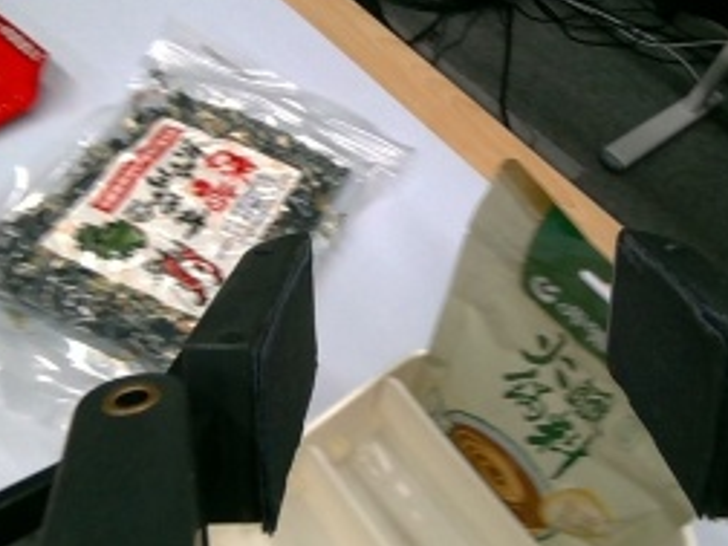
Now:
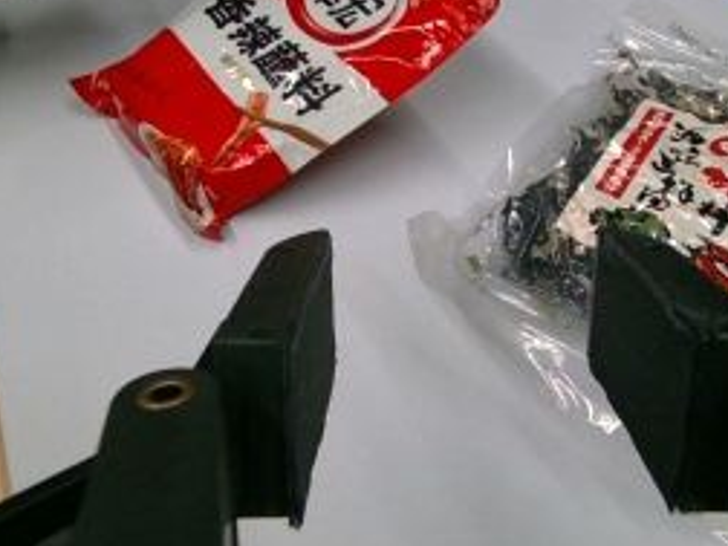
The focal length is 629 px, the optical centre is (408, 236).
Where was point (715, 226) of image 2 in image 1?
[188, 231]
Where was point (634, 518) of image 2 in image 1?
hidden
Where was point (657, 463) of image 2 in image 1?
on the gripper
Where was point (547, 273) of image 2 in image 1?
[27, 287]
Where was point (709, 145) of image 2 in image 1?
[206, 159]
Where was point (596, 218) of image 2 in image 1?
[81, 233]
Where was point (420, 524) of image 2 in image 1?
out of view
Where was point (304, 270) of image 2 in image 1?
on the gripper
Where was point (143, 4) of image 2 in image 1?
out of view
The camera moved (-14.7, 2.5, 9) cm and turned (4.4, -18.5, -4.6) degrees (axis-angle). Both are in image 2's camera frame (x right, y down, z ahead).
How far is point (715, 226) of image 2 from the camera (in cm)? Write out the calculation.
In image 1: (188, 231)
Lens distortion: small
Corrected for the turn = (188, 231) rotated by (-4.4, 18.5, 4.6) degrees = (398, 270)
Shift in x = 398 - 715 = -317 px
Pixels from centre = 398 - 408 = -10 px
Depth = (focal length · move right - pixels from centre · move ahead) / shift = (629 · (-14.7) - (-10) · 9) / (-317) = (-9246.3 - (-90)) / (-317) = -9156.3 / (-317) = 28.9 cm
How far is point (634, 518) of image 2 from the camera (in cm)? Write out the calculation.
In image 1: hidden, so can't triangulate
Depth ≈ 22.4 cm
